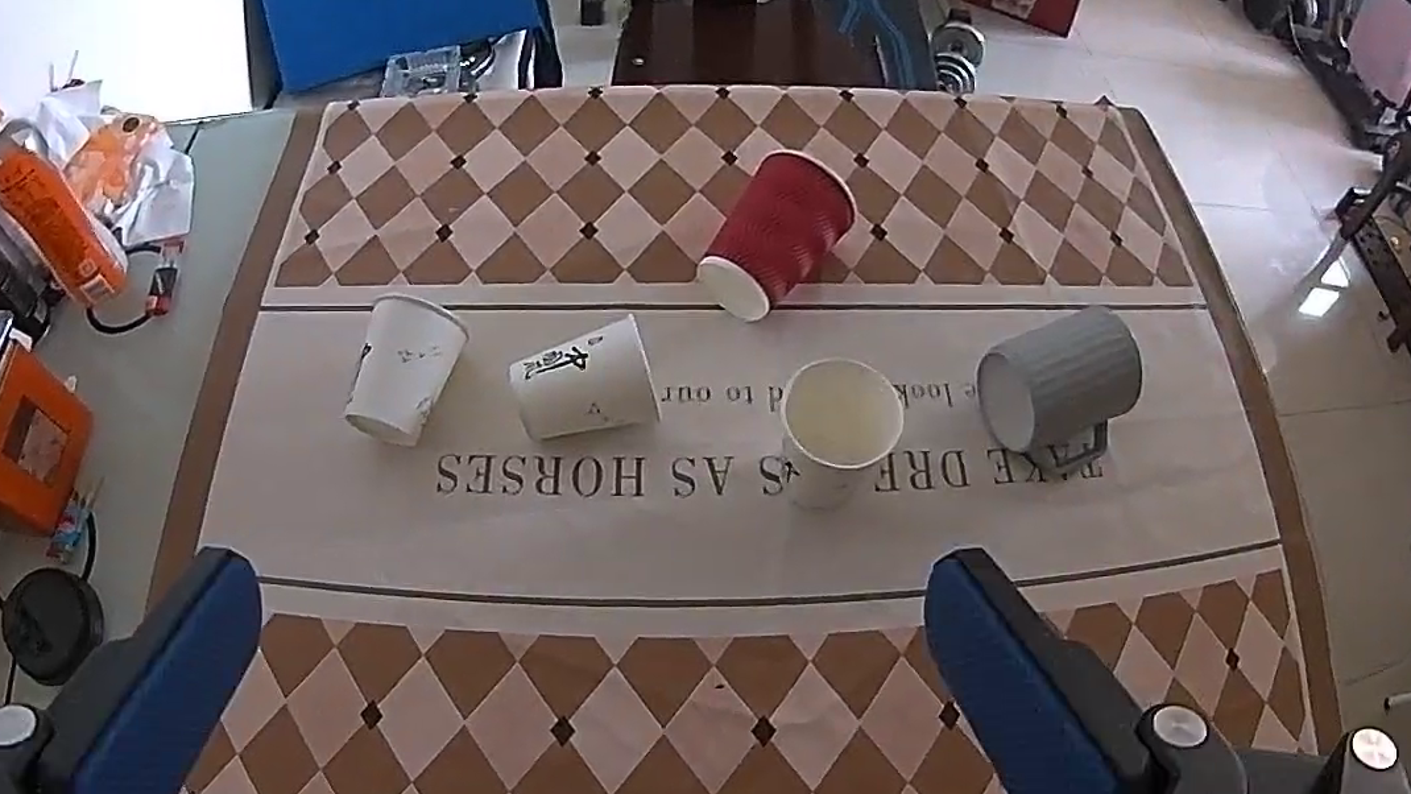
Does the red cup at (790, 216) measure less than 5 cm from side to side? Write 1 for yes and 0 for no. 0
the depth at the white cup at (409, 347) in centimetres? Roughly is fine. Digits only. 54
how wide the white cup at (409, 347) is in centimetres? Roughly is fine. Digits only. 6
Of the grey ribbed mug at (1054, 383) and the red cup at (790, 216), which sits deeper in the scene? red cup
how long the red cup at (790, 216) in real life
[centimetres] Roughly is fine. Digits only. 13
